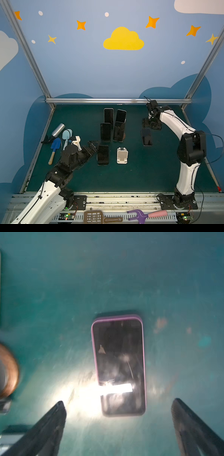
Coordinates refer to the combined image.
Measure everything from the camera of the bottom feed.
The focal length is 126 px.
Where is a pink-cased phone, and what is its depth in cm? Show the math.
Location: (118, 363)
Endpoints: (116, 315), (121, 416)
Size in pixels = √((121 − 116)² + (416 − 315)²) = 101 px
True size ≈ 15.4 cm
Distance = focal length × true size ÷ size in pixels = 126 × 15.4 ÷ 101 = 19.2 cm
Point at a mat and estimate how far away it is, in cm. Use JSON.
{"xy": [207, 290], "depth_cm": 17.1}
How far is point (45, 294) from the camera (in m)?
0.179
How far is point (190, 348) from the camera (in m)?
0.187
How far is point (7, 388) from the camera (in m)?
0.198
